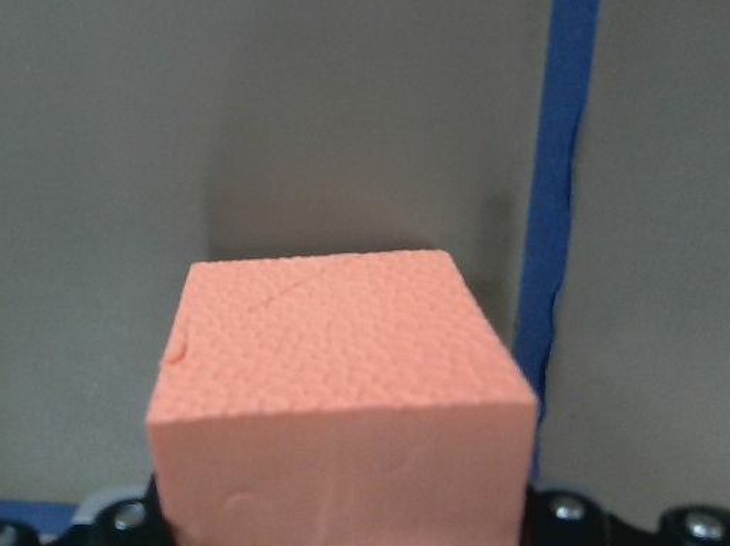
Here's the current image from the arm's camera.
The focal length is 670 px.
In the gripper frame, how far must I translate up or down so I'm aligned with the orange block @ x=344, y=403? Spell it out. up by three centimetres
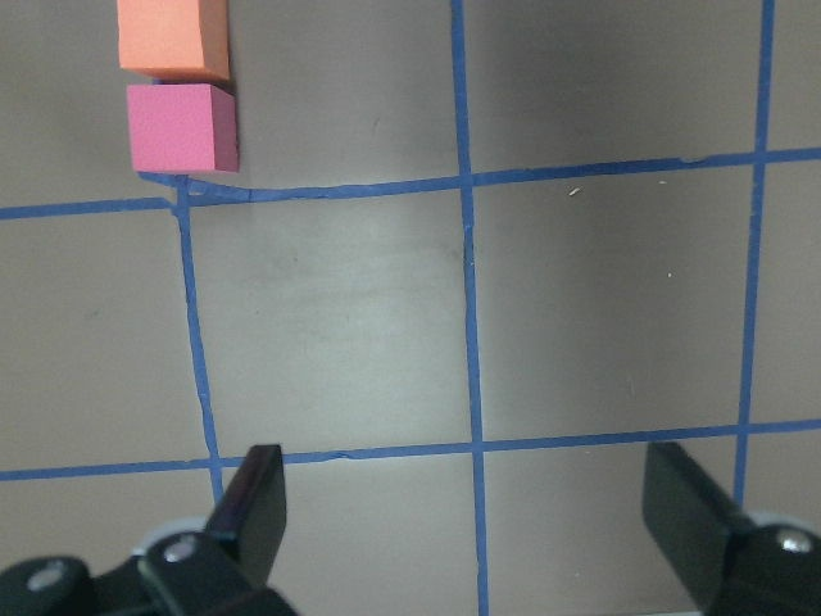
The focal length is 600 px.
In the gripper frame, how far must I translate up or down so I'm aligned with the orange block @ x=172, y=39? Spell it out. up by seventeen centimetres
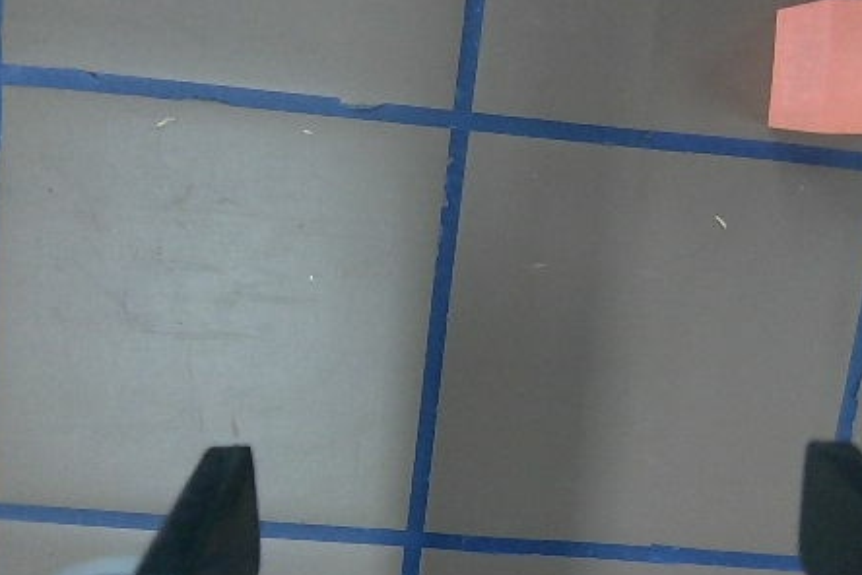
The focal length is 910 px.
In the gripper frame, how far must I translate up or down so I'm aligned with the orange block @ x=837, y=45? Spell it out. up by seven centimetres
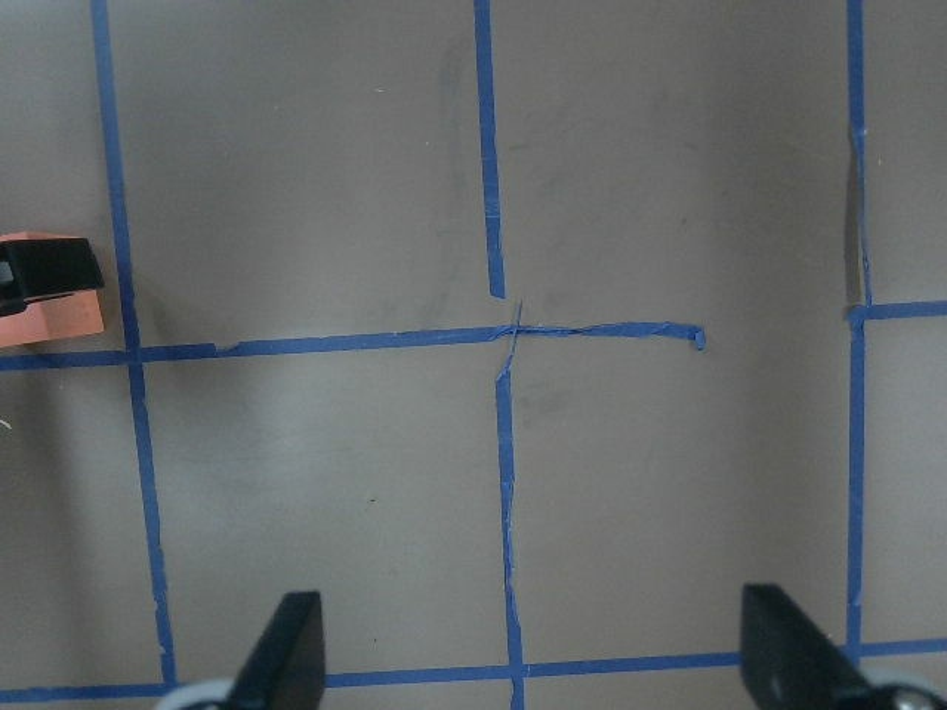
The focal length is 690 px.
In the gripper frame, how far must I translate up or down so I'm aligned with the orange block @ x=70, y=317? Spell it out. up by six centimetres
